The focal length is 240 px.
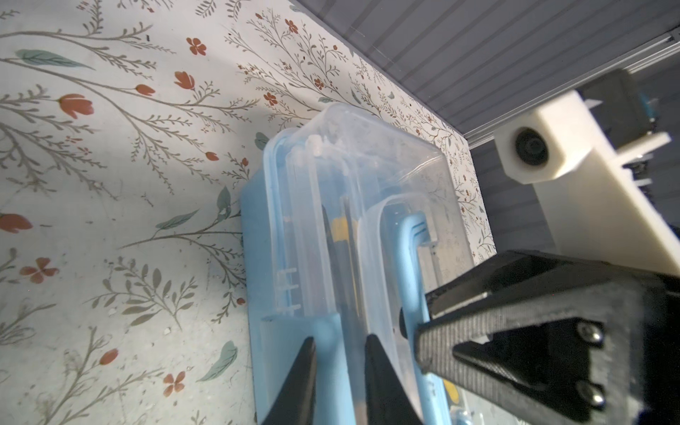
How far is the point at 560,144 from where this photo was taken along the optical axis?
0.337 ft

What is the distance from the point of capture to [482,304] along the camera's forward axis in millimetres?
102

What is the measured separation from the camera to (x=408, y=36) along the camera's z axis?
443 millimetres

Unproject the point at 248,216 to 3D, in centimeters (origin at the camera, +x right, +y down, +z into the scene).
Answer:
(-7.4, 0.3, 19.3)

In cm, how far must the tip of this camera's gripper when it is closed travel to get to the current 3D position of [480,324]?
5.9

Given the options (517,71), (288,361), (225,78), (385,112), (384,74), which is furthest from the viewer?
(517,71)

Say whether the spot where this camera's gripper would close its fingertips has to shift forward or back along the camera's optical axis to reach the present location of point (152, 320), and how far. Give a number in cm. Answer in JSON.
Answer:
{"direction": "forward", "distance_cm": 5.6}

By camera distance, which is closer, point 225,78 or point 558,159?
point 558,159

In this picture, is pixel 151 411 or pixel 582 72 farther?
pixel 582 72

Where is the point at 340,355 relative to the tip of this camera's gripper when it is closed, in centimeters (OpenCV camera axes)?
(0.1, 0.4, 0.4)

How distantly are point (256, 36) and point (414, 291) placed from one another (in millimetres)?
301

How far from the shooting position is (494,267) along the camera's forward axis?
0.432 feet

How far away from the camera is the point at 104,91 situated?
164 mm

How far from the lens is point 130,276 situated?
0.489ft

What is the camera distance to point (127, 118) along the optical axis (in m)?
0.169

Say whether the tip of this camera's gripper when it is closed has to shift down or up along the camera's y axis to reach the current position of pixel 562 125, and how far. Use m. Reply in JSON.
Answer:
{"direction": "up", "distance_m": 0.086}

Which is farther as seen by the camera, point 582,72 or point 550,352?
point 582,72

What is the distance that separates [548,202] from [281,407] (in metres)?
0.157

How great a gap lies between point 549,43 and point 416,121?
0.979 feet

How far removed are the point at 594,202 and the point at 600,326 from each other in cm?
5.2

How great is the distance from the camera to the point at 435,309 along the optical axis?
126 mm

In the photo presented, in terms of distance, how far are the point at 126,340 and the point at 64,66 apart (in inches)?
6.60

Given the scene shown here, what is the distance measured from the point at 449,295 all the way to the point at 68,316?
206 mm

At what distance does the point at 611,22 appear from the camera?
1.476ft

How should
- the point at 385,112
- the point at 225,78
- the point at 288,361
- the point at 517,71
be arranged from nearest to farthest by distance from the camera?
1. the point at 288,361
2. the point at 225,78
3. the point at 385,112
4. the point at 517,71

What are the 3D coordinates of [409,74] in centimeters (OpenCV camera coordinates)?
(15.2, -28.5, 52.5)

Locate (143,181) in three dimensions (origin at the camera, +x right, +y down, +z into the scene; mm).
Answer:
(-137, -21, 166)
